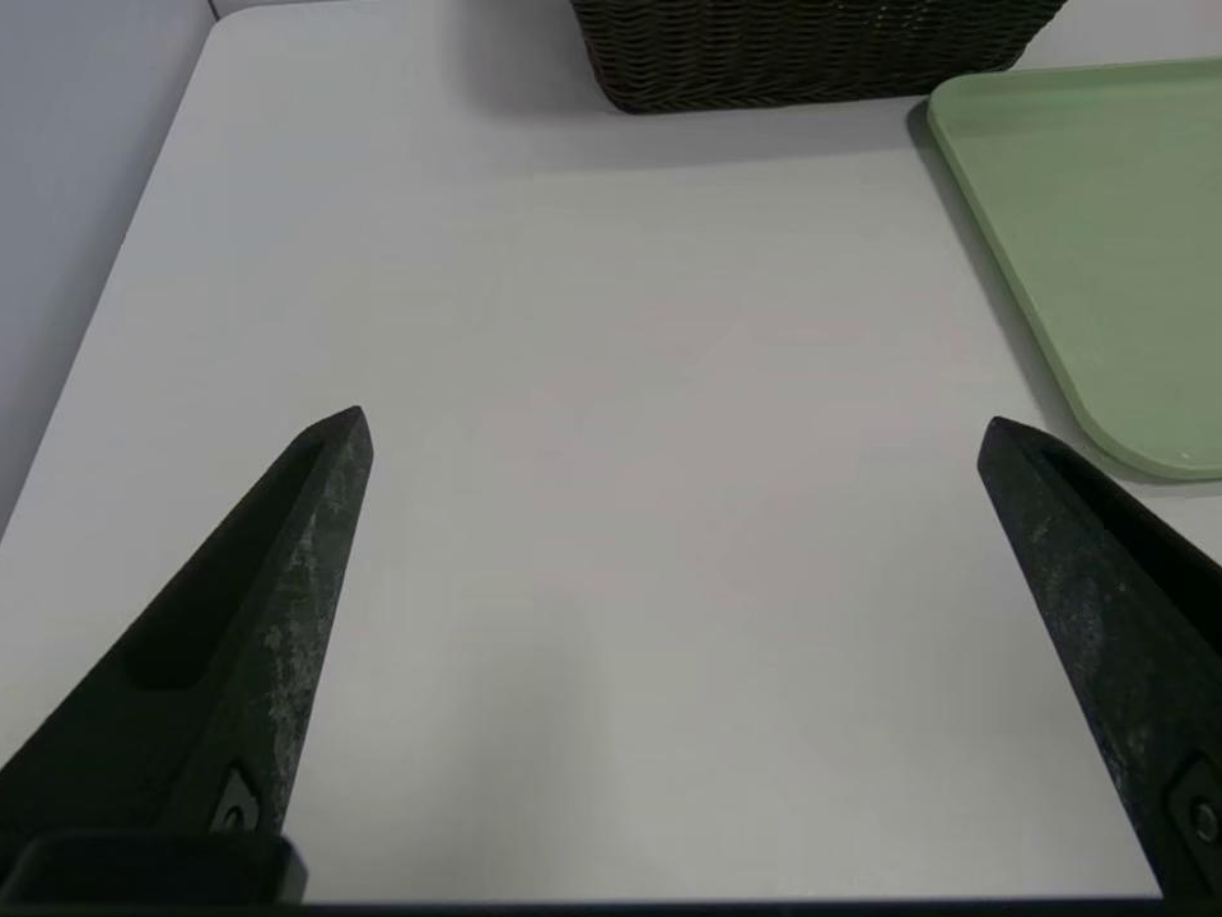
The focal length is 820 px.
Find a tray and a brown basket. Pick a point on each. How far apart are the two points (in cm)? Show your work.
Tray: pixel (1200, 195), depth ≈ 39.6 cm
Brown basket: pixel (685, 55), depth ≈ 42.3 cm
Gap across the image ≈ 26.2 cm
Depth gap = 42.3 - 39.6 = 2.7 cm
Straight-line distance = √(gap across the image² + depth gap²) = √(26.2² + 2.7²) = 26.3 cm
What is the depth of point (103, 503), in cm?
32.6
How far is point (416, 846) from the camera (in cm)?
24.9
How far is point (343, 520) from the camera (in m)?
0.109
